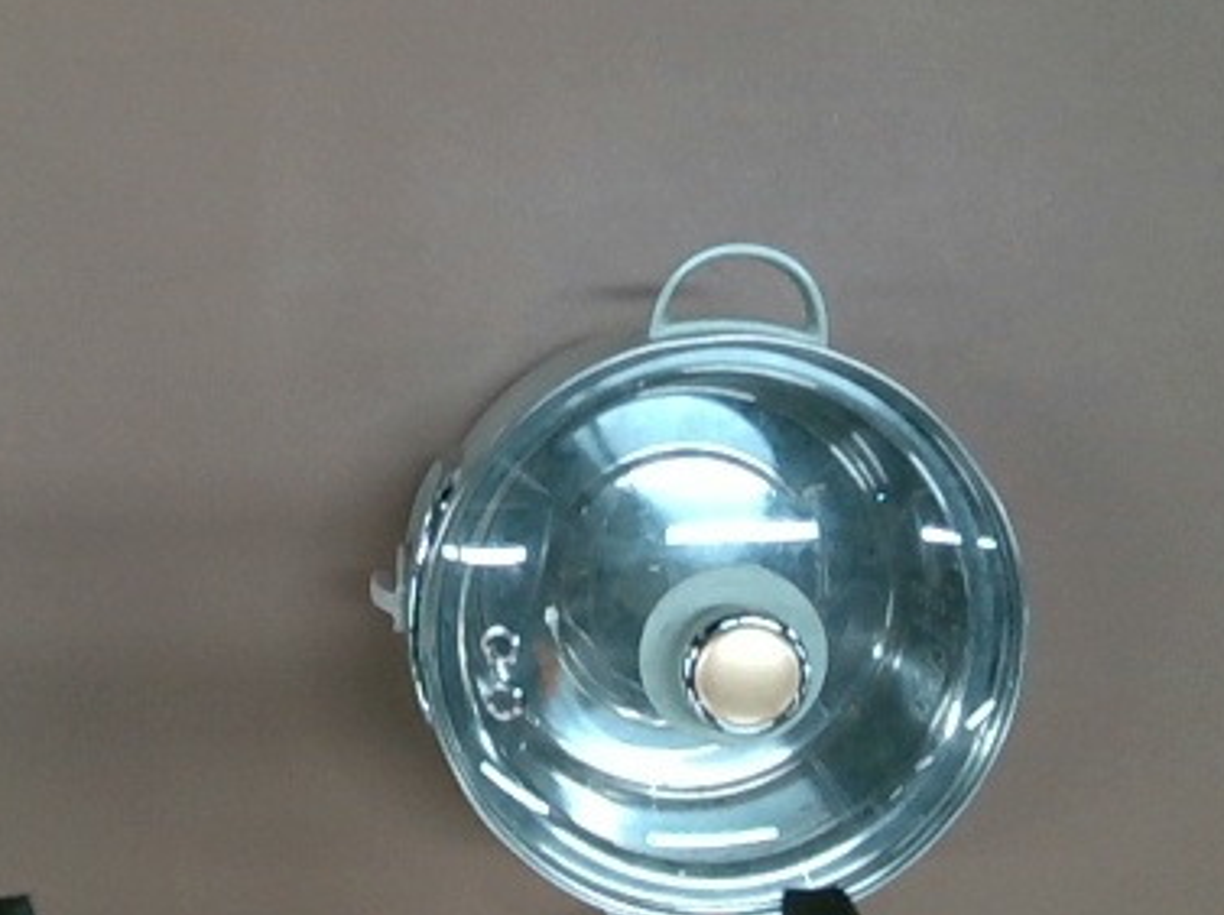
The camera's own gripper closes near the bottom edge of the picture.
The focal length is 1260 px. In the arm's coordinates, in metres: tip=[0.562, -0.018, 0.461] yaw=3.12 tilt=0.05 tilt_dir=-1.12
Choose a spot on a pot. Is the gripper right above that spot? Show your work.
Pot: at (722, 663)
Where the gripper would land: (480, 539)
Error right in the picture: about 0.088 m
Error up in the picture: about -0.035 m
Picture right, in the arm's axes = (cos(yaw), sin(yaw)) = (cos(3.12), sin(3.12)) = (-1.000, 0.022)
Picture up, in the arm's axes = (-sin(yaw), cos(yaw)) = (-0.022, -1.000)
Move = error right * picture right + error up * picture up = 0.088 * (-1.000, 0.022) + (-0.035) * (-0.022, -1.000) = (-0.087, 0.037) m
Goal = tip + move = (0.562, -0.018) + (-0.087, 0.037) = (0.475, 0.019) m
Distance to move = sqrt((-0.087)^2 + 0.037^2) = 0.095 m
Lined up (within 0.02 m)? 0.095 >= 0.02, so no
